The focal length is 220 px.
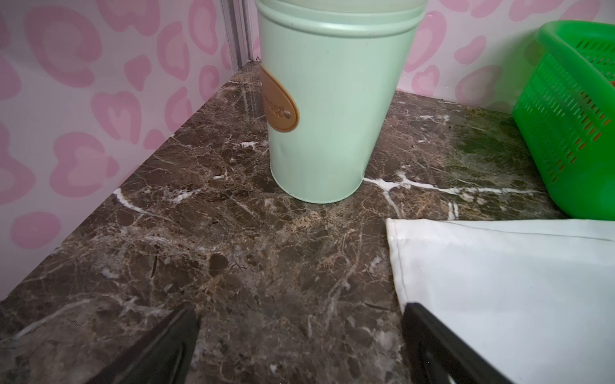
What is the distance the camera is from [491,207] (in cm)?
21.7

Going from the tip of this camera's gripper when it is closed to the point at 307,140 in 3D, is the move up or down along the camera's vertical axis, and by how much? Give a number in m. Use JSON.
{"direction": "up", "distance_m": 0.086}

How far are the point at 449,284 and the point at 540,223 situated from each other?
12.4cm

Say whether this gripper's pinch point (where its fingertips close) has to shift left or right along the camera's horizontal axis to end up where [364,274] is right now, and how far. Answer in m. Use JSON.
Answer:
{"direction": "right", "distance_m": 0.050}

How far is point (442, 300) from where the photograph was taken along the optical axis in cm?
16.5

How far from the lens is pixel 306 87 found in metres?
0.130

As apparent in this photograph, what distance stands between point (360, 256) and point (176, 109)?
31.3 centimetres

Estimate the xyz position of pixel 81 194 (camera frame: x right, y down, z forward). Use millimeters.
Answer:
(-237, 3, 231)

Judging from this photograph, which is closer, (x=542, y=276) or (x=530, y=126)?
(x=542, y=276)

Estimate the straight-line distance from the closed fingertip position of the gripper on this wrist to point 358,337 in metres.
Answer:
0.081

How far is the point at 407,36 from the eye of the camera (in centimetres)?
12.1

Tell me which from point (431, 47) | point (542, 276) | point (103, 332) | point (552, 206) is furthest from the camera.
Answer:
point (431, 47)

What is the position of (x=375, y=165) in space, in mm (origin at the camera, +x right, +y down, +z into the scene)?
(84, -27, 248)

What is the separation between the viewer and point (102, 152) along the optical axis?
24.2cm

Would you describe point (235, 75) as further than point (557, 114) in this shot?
Yes

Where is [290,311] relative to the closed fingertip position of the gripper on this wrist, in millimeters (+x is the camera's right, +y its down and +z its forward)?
(-9, 32, 63)

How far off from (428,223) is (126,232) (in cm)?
27.7

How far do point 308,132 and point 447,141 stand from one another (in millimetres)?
223

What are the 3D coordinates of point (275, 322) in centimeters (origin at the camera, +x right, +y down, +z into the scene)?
(-1.9, 8.8, 15.4)

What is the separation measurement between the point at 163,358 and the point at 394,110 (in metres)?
0.347

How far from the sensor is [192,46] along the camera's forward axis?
31.4 centimetres

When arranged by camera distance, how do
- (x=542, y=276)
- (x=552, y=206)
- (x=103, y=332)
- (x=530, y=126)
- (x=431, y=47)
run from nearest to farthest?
(x=103, y=332)
(x=542, y=276)
(x=552, y=206)
(x=530, y=126)
(x=431, y=47)

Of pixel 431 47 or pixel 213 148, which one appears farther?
pixel 431 47

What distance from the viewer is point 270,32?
12.1 centimetres

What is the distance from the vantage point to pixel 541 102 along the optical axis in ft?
0.820

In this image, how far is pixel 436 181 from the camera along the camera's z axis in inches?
9.30

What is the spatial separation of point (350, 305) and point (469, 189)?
179mm
